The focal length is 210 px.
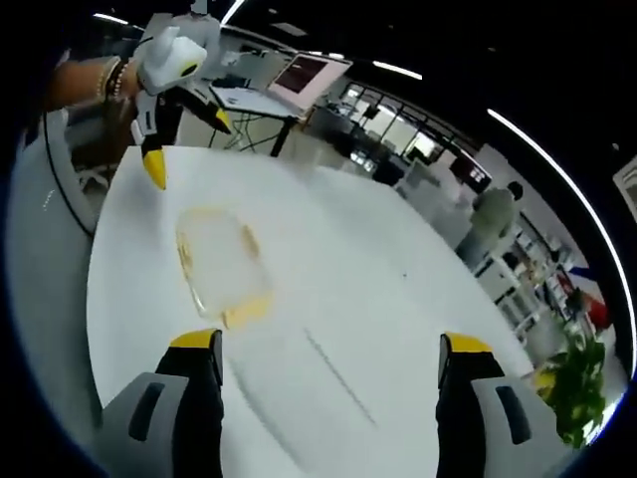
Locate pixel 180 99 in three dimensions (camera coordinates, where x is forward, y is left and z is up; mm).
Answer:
(186, 202, 198)

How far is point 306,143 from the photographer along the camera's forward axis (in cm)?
394.1

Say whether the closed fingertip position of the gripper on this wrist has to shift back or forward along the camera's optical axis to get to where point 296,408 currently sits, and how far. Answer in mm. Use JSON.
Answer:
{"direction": "forward", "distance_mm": 44}

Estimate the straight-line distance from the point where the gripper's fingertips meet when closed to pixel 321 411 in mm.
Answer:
144

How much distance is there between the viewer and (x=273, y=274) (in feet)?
0.975

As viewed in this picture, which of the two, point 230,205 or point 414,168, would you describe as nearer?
point 230,205

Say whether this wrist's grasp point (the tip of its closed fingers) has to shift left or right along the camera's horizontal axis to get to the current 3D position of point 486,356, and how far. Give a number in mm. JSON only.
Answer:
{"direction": "right", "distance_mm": 64}

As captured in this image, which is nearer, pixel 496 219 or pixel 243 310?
pixel 243 310

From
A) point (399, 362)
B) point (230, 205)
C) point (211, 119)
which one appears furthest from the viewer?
point (230, 205)

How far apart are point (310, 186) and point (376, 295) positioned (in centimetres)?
35.6

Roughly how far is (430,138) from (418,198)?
4685 millimetres

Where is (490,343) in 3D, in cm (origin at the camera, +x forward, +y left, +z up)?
(46.9, -52.5, -32.4)

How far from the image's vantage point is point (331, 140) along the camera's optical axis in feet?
15.766

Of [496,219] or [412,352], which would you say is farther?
[496,219]

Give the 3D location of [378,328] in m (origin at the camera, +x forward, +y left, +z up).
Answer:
(0.319, -0.085, -0.140)

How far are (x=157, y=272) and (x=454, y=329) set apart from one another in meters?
0.602

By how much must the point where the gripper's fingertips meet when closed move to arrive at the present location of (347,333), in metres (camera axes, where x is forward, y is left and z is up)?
(0.156, -0.019, -0.075)

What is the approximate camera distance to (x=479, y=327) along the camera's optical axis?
0.504 metres

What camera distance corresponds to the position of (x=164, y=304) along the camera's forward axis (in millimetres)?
178

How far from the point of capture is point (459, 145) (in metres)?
4.486

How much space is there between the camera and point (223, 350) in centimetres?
18.3

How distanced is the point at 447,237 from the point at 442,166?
3.608 ft

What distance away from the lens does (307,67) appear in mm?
569

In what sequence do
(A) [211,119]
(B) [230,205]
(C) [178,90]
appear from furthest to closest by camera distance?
(B) [230,205] > (A) [211,119] > (C) [178,90]

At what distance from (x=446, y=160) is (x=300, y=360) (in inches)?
232.78

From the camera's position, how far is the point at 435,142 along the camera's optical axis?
183.58 inches

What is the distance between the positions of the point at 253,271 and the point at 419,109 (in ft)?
20.462
